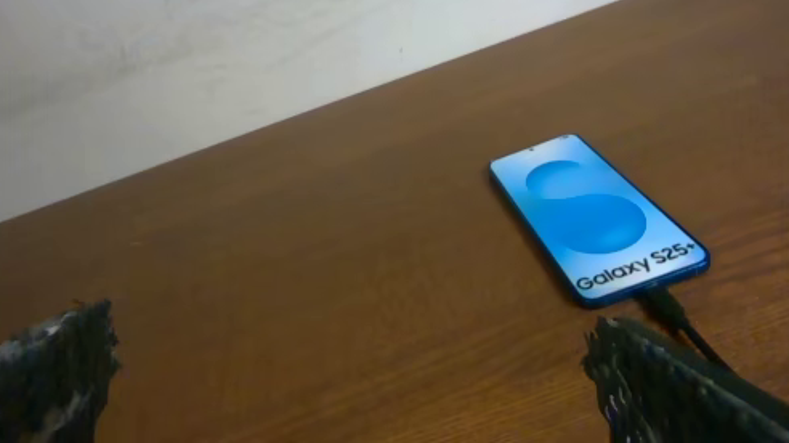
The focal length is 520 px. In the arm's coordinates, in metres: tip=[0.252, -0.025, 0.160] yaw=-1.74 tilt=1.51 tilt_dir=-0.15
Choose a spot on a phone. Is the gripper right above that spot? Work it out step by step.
Phone: pixel (623, 251)
Going straight down, the gripper lands: below the picture
Error right in the picture ≈ 0.107 m
Error up in the picture ≈ 0.169 m
Picture right, in the arm's axes = (cos(yaw), sin(yaw)) = (cos(-1.74), sin(-1.74)) = (-0.168, -0.986)
Picture up, in the arm's axes = (-sin(yaw), cos(yaw)) = (0.986, -0.168)
Move = error right × picture right + error up × picture up = 0.107 × (-0.168, -0.986) + 0.169 × (0.986, -0.168) = (0.149, -0.134) m
Goal = tip + move = (0.252, -0.025) + (0.149, -0.134) = (0.401, -0.159) m
Length of the move = √(0.149² + (-0.134)²) = 0.200 m
Lined up (within 0.02 m)? 0.200 ≥ 0.02, so no
